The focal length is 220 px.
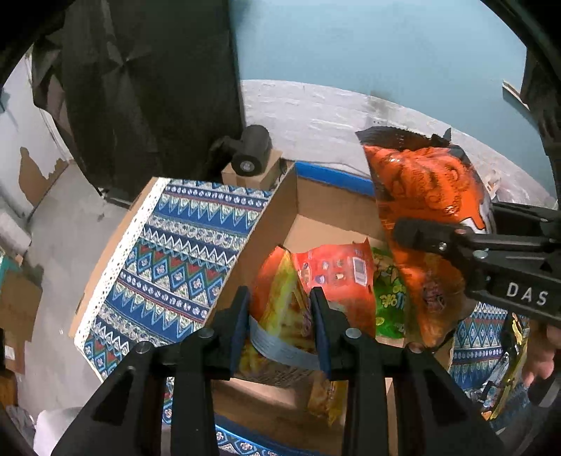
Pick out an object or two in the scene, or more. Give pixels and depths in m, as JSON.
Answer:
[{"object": "green bag", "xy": [389, 298], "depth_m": 0.223}, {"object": "open cardboard box", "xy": [326, 207], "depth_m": 0.314}, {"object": "blue patterned cloth", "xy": [175, 260], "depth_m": 0.330}, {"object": "red bag", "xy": [340, 277], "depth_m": 0.227}, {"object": "black hanging cover", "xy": [140, 88], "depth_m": 0.312}, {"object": "small carton", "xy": [258, 180], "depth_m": 0.783}]

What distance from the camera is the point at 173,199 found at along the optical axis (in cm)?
38.7

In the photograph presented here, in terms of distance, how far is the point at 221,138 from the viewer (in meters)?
0.72

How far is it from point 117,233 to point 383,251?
476mm

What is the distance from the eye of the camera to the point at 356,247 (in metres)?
0.24

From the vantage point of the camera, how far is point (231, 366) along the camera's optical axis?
0.213 feet

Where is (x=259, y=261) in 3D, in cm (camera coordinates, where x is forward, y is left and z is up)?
(25.5, 2.3, -3.0)

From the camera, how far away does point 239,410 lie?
0.588 feet

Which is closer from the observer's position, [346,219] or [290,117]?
[346,219]

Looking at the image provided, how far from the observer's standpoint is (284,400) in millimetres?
208

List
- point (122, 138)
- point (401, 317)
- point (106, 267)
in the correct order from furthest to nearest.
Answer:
1. point (122, 138)
2. point (106, 267)
3. point (401, 317)

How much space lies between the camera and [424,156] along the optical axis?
0.306ft

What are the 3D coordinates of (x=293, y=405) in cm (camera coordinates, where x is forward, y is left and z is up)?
(20.4, -1.8, -20.8)

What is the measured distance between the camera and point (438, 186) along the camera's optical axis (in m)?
0.08

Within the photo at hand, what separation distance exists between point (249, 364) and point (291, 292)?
0.04 meters

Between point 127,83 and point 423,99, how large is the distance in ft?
2.92

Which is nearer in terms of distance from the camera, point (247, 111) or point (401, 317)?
point (401, 317)

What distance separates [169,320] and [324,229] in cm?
28.3
